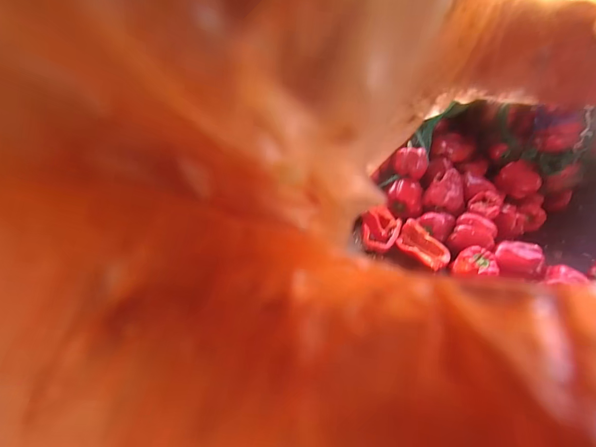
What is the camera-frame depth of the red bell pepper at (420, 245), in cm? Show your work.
Opposite edges: (402, 226), (447, 265)
Real size parallel to the image plane ≈ 12.5 cm
Size in the image = √((447 - 402)² + (265 - 226)²) = 60 px
Focal length ≈ 310 px
Distance = focal length · real size / size in the image = 310 · 12.5 / 60 = 64.6 cm
